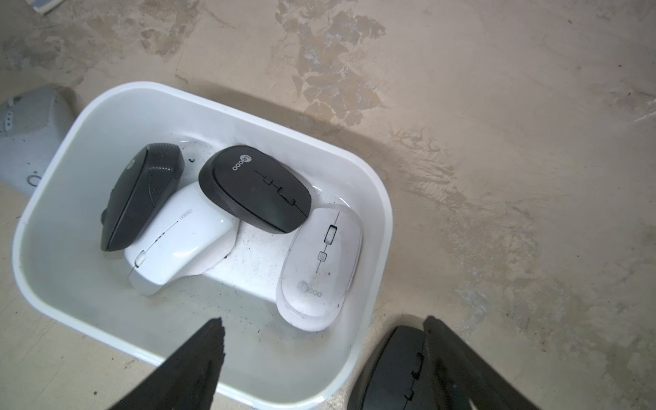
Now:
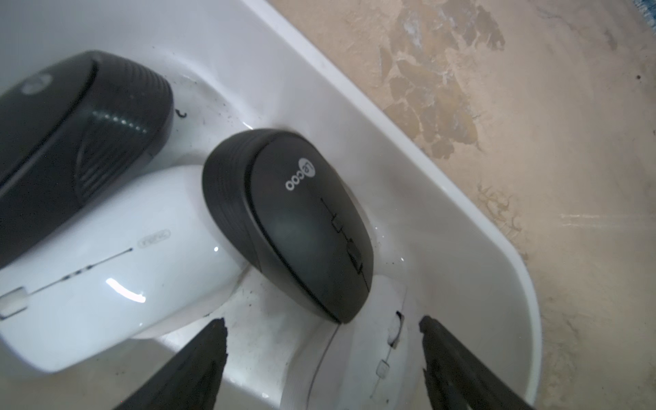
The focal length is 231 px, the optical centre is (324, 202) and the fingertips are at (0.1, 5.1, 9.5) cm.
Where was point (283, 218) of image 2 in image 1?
[235, 185]
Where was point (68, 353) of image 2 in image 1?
[164, 275]
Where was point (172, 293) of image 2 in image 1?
[199, 237]
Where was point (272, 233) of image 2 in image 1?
[232, 193]
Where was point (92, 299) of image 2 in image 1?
[167, 247]
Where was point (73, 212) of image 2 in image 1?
[152, 210]
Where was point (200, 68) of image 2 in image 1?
[193, 133]
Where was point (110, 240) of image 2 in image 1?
[169, 219]
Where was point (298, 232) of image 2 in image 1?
[245, 190]
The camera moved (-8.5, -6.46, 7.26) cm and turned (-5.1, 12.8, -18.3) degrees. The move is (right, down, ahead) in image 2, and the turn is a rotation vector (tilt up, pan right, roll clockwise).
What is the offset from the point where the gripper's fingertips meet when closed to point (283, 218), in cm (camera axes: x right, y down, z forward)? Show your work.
Same point in image 1: (235, 185)
Lens distortion: small
Corrected for the turn = (235, 185) rotated by (5.1, -12.8, 18.3) degrees = (183, 121)
Disparity in x = 183 - 283 = -100 px
Pixels from centre = 183 - 324 = -141 px
Depth = (focal length * move right - pixels from centre * move ahead) / disparity = (231 * (-8.5) - (-141) * 7.26) / (-100) = (-1963.5 - (-1023.66)) / (-100) = -939.84 / (-100) = 9.4 cm
Right of the camera = (x - centre x) * depth / focal length = (283 - 324) * 9.4 / 231 = -1.7 cm
Down from the camera = (y - centre y) * depth / focal length = (218 - 202) * 9.4 / 231 = 0.7 cm
From the fingertips = (right, down, depth) - fingertips = (-1.7, 0.7, 9.4) - (0.1, 5.1, 9.5) = (-1.8, -4.4, -0.1) cm
Between the fingers? no
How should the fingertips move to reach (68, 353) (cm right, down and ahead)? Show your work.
Same point in image 1: (164, 275)
Lens distortion: small
Corrected for the turn = (164, 275) rotated by (5.1, -12.8, 18.3) degrees = (60, 193)
Disparity in y = 193 - 353 = -160 px
Pixels from centre = 193 - 202 = -9 px
Depth = (focal length * move down - pixels from centre * move ahead) / disparity = (231 * (-6.46) - (-9) * 7.26) / (-160) = (-1492.26 - (-65.34)) / (-160) = -1426.92 / (-160) = 8.9 cm
Right of the camera: about -9.9 cm
Down from the camera: about 5.4 cm
From the fingertips = (right, down, depth) - fingertips = (-9.9, 5.4, 8.9) - (0.1, 5.1, 9.5) = (-10.0, 0.3, -0.6) cm
Between the fingers? no
